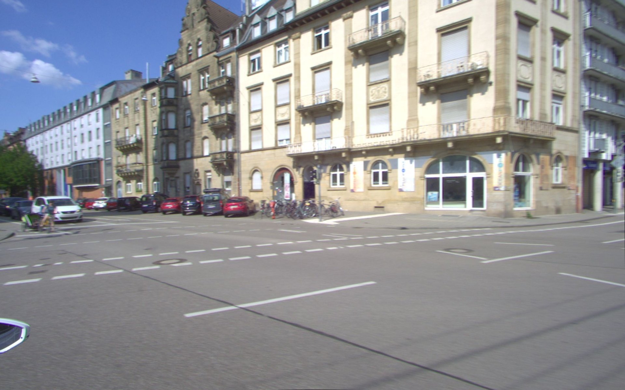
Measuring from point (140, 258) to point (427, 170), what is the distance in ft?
59.0

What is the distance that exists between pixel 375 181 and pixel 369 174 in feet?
16.2

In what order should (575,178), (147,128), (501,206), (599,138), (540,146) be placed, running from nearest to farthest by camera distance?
(501,206), (540,146), (575,178), (599,138), (147,128)

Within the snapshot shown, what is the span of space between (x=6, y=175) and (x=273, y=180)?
72.4 metres

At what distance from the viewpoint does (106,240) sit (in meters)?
12.1

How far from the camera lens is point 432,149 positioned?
20.7 metres

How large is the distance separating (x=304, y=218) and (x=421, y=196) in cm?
789

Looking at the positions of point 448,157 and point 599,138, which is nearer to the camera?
point 448,157

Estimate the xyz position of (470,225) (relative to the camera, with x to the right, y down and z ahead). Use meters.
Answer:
(7.94, 1.16, 16.06)

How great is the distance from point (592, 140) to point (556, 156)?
19.7 ft

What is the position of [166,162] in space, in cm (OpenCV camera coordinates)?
(-1786, -449, 3894)

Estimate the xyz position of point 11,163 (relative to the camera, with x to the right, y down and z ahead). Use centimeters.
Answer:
(-6519, -775, 6902)

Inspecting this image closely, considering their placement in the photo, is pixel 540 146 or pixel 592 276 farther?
pixel 540 146

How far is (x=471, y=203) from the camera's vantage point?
772 inches

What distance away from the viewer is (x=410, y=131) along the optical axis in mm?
21119

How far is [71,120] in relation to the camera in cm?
6205

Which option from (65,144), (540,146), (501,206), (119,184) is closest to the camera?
(501,206)

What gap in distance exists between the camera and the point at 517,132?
1883 centimetres

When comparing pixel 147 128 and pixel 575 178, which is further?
pixel 147 128

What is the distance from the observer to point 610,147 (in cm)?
2519

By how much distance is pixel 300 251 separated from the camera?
8963mm

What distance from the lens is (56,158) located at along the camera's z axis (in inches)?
2703

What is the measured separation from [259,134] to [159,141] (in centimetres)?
1871
